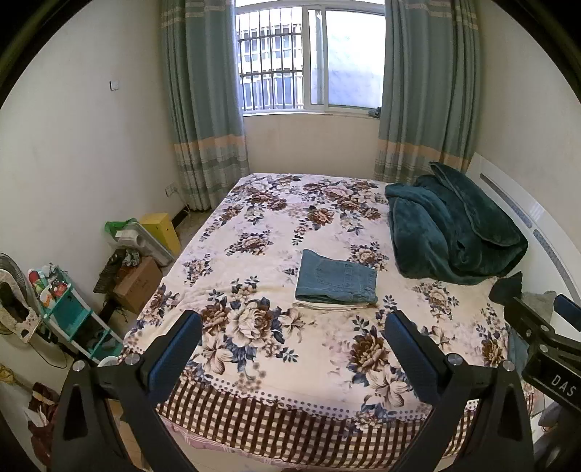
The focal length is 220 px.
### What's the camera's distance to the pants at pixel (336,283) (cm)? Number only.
85.0

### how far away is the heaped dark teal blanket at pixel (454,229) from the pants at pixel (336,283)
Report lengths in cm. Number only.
62.4

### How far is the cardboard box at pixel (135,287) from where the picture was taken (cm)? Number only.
127.2

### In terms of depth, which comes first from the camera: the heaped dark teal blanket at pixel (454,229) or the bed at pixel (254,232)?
heaped dark teal blanket

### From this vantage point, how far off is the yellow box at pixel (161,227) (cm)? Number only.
156.5

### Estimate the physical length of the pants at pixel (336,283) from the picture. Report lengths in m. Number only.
0.312

